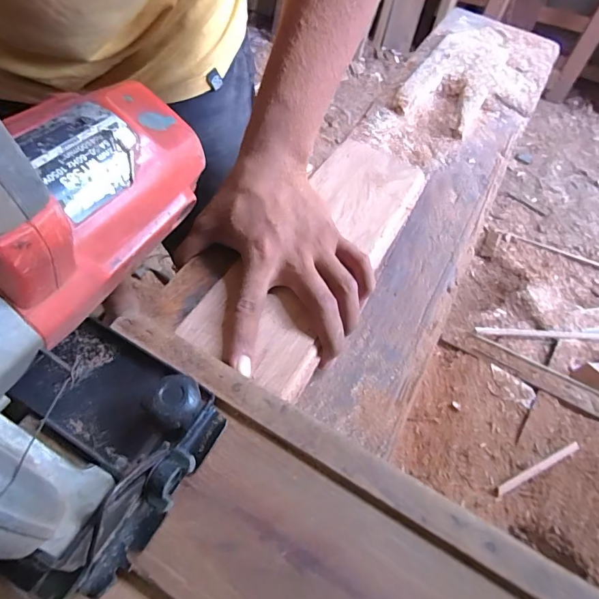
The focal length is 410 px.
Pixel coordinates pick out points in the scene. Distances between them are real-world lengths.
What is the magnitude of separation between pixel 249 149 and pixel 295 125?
0.041m

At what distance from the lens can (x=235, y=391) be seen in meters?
0.264

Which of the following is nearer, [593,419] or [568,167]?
[593,419]

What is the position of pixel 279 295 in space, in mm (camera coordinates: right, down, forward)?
(-16, -4, 321)

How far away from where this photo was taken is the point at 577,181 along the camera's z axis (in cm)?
147.1

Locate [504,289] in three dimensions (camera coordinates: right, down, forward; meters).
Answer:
(0.574, -0.028, 1.134)

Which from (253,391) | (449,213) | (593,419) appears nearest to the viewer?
(253,391)

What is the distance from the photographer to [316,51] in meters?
0.305

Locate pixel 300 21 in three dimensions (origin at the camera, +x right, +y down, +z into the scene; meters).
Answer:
(0.001, -0.203, 0.296)

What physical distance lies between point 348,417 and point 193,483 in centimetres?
12.8

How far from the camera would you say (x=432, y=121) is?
0.550 m

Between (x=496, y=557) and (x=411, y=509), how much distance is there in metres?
0.052

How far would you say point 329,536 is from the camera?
231mm

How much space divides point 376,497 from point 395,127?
18.03 inches

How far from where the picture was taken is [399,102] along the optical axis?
21.35 inches

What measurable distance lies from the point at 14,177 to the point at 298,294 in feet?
0.672

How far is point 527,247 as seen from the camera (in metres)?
1.263

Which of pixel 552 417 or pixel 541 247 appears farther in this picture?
pixel 541 247

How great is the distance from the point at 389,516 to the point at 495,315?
2.934 feet

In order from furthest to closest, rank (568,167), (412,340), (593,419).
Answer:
(568,167)
(593,419)
(412,340)

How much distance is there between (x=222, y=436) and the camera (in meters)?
0.252

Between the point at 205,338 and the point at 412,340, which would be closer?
the point at 205,338

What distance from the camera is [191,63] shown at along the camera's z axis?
40.3cm
